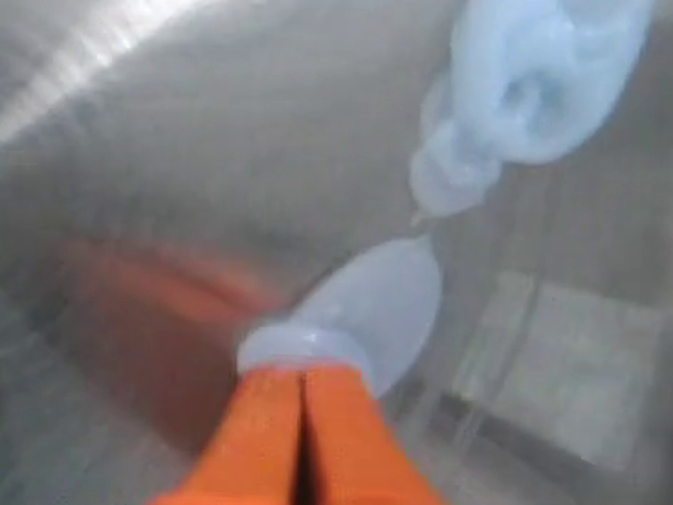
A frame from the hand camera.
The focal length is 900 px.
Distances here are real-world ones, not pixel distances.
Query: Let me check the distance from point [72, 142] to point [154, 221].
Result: ~0.6 in
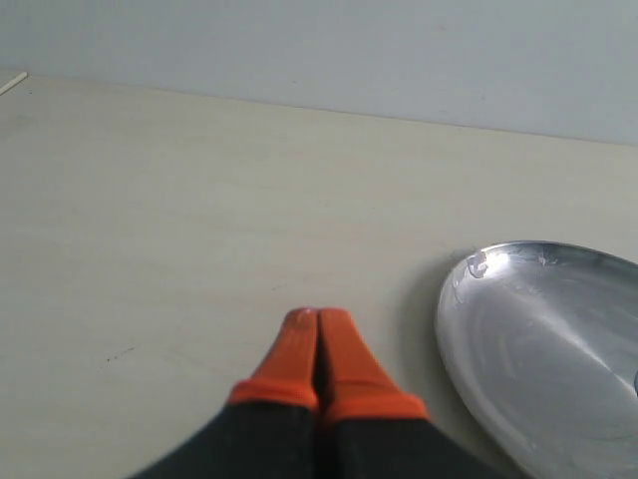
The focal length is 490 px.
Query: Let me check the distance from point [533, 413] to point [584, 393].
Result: ~1.8 in
